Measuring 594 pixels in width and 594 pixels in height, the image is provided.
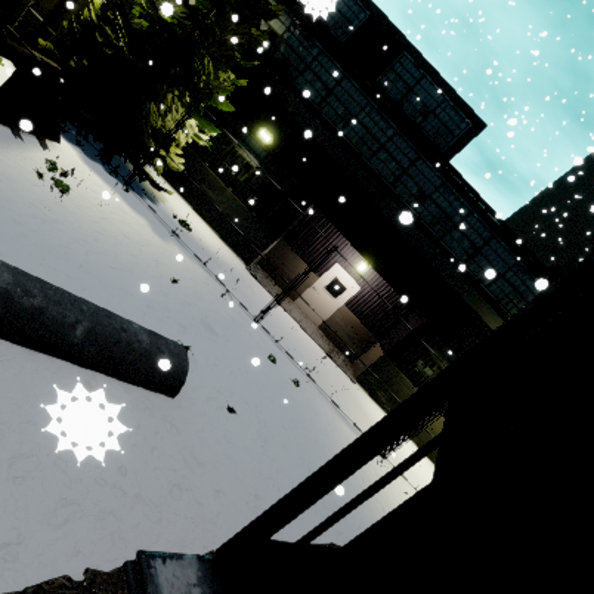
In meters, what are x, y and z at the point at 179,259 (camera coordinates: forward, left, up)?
(5.62, 1.43, 0.45)

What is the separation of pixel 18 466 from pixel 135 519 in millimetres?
1291

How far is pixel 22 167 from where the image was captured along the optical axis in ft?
27.9

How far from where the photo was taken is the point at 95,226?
9237 mm

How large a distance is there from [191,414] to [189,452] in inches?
32.8

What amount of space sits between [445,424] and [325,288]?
1756 cm

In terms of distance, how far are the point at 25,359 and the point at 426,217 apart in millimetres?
15318

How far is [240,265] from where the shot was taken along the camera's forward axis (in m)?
17.5

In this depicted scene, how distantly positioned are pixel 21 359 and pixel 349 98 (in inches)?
607

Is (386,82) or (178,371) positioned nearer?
(178,371)

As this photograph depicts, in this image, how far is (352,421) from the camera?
13.6 metres

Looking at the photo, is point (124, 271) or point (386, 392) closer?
point (124, 271)

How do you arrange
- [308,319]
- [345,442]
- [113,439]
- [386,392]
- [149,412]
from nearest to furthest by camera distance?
[113,439] → [149,412] → [345,442] → [386,392] → [308,319]

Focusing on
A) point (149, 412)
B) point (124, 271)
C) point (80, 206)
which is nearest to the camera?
point (149, 412)

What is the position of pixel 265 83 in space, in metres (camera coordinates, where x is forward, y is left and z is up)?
(17.29, 1.20, 7.67)

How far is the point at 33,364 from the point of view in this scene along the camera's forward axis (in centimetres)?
499

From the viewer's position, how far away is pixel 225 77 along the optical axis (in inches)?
565

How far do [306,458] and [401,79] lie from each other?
1657 cm

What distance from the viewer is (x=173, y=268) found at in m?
11.2

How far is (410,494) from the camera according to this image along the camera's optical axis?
43.5 ft

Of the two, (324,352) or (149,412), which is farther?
(324,352)

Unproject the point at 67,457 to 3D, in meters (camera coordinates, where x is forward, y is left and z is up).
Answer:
(4.43, 2.27, -1.59)

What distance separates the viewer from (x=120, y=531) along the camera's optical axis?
170 inches
